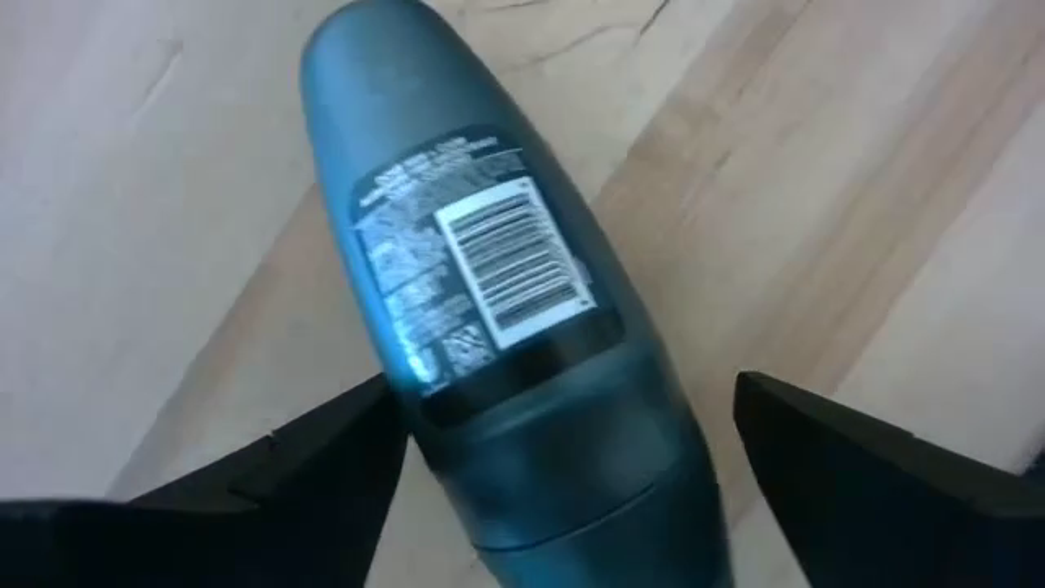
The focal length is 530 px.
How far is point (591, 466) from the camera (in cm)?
6.8
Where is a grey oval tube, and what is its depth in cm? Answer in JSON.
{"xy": [482, 312], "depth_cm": 6.8}
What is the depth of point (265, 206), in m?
0.093
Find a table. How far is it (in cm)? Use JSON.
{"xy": [129, 213], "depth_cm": 8.9}
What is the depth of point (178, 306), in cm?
9.4
